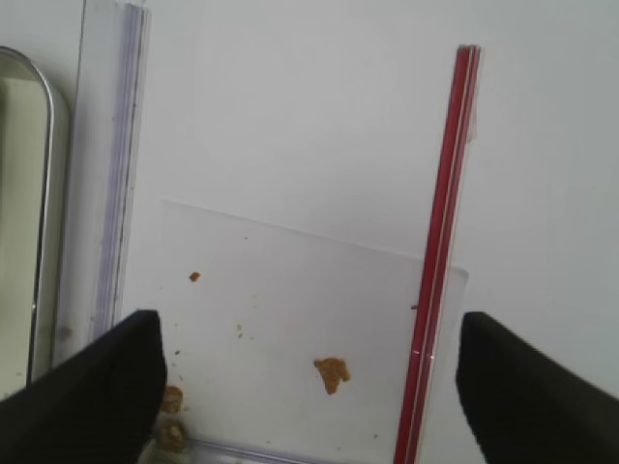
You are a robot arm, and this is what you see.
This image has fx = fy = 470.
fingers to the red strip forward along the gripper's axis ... 5 inches
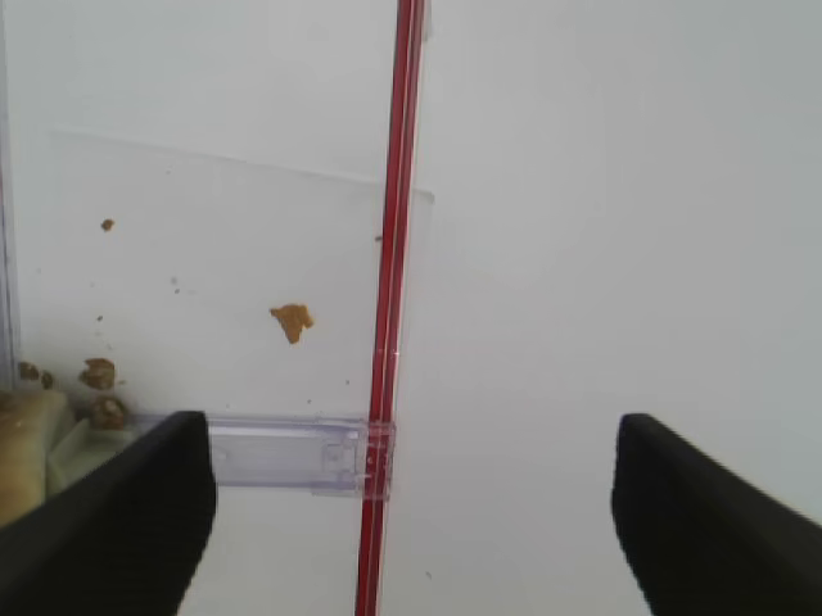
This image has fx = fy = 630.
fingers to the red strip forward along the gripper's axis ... 7 inches
